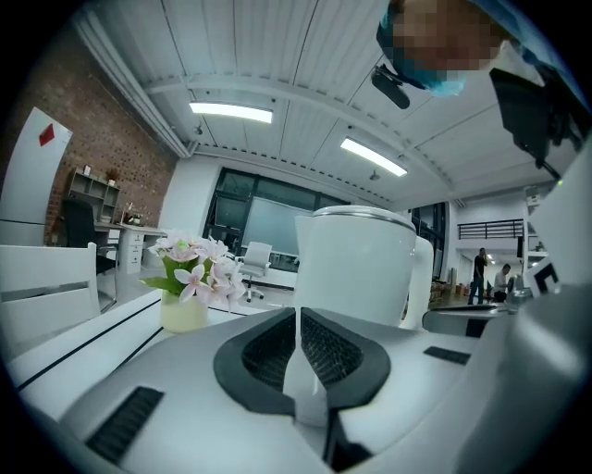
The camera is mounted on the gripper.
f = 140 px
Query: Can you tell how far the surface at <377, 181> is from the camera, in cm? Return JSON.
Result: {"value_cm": 292.5}
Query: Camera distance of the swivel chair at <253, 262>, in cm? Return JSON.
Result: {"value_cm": 243.9}
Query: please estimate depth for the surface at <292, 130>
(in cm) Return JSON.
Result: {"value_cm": 201.2}
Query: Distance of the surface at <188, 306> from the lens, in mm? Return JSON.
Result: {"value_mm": 192}
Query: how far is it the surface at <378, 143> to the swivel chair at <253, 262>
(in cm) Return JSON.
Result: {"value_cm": 295.5}
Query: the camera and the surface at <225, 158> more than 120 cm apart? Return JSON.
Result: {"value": true}
